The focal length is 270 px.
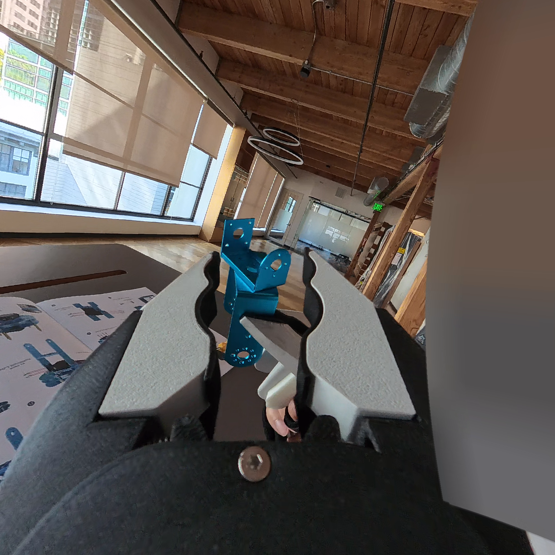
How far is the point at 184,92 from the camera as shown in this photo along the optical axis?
4.453 m

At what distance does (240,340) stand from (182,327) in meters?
0.092

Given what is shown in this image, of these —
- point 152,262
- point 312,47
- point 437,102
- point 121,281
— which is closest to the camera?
point 121,281

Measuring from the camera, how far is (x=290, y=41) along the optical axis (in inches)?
130.18

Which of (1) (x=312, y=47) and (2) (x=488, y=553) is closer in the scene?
(2) (x=488, y=553)

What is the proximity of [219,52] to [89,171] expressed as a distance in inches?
113.79

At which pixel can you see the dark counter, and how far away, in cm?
[47,264], 51.5 cm

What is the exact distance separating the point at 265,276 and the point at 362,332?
7.5 centimetres

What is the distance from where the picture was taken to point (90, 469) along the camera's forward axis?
5.1 cm

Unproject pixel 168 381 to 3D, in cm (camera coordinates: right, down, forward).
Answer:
(-2.8, 2.7, 6.8)

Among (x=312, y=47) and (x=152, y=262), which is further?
(x=312, y=47)

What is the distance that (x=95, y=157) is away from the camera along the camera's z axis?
11.556 ft

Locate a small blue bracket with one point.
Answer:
(254, 264)

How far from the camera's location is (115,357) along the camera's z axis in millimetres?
73

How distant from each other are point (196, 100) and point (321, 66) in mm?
2571

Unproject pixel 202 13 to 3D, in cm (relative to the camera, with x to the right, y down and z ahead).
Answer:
(-99.4, -347.4, 347.6)

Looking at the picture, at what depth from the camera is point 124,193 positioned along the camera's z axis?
14.439 feet

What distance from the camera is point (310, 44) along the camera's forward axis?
3.272m

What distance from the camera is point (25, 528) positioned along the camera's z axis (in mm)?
43
